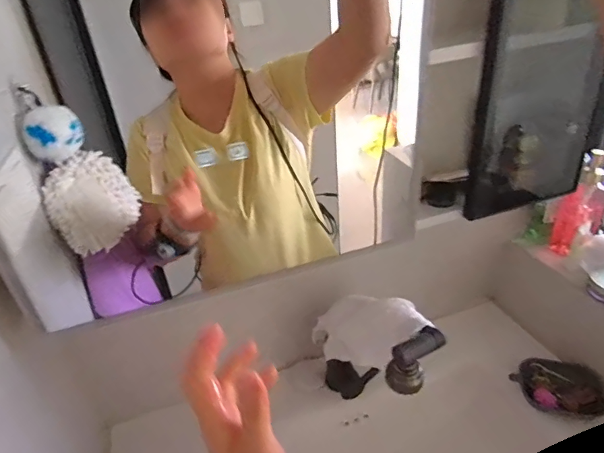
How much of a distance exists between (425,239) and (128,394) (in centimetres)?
62.6

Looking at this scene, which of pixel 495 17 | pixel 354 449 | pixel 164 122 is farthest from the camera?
pixel 164 122

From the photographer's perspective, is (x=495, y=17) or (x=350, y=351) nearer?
(x=495, y=17)

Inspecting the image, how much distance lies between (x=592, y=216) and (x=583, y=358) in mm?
231

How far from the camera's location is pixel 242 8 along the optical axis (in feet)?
5.096

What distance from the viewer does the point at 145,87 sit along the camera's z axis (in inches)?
65.10

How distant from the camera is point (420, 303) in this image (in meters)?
0.895

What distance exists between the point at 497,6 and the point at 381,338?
1.434 ft

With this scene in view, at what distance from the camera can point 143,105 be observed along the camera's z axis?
1648 mm

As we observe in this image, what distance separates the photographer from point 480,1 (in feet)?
1.592

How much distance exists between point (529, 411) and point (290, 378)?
1.252 ft

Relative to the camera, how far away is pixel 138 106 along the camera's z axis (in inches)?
64.33

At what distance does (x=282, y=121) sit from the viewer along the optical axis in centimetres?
81.3

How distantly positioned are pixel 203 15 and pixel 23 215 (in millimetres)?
435

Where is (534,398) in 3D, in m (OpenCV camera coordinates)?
(0.365, 0.270, 0.688)

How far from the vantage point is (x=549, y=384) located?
700 mm

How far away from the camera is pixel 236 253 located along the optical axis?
0.857 m

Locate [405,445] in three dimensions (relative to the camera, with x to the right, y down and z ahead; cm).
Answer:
(17.3, 36.6, 73.2)

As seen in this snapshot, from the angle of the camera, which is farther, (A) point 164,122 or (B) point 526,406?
(A) point 164,122

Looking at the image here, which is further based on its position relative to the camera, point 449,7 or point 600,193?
point 600,193

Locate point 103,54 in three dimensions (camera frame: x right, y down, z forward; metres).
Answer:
(-0.708, -0.611, 1.546)

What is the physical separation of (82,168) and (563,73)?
0.715 meters

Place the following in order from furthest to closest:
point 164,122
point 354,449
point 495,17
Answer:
point 164,122 > point 354,449 > point 495,17
